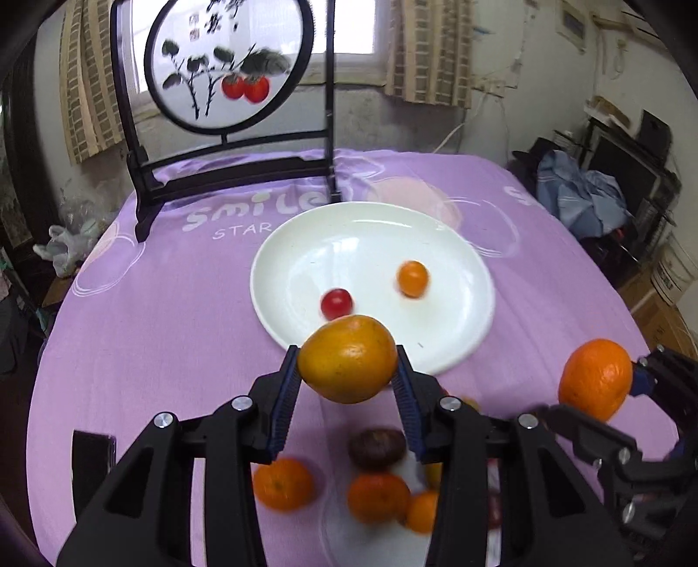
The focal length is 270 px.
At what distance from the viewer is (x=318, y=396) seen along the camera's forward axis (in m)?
0.214

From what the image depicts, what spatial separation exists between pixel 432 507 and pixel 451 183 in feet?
1.639

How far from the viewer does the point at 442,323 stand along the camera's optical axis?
259 millimetres

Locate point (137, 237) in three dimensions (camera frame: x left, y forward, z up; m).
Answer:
(0.357, 0.356, 0.085)

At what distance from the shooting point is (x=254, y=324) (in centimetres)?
25.9

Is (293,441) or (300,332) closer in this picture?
(293,441)

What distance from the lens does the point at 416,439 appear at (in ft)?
0.233

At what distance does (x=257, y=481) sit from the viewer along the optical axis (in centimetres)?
14.1

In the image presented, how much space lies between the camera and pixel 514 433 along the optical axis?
6.0 centimetres

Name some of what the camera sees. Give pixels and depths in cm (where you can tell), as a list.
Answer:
- black-framed painted screen (227, 65)
- red cherry tomato (336, 301): 24.4 cm
- dark brown fruit (376, 449): 16.0 cm
- white plate (305, 244): 32.7 cm
- small orange fruit (412, 278): 26.7 cm
- purple tablecloth (152, 327): 24.6 cm

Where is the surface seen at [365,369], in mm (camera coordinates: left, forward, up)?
(-8, 94, -30)

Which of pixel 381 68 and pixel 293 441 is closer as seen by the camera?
pixel 293 441

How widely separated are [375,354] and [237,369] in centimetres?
17.7

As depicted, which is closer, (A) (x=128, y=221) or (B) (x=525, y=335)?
(B) (x=525, y=335)

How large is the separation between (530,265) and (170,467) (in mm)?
427

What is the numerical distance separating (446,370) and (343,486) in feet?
0.457

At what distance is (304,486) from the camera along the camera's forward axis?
145 mm

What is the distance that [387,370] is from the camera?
3.93 inches
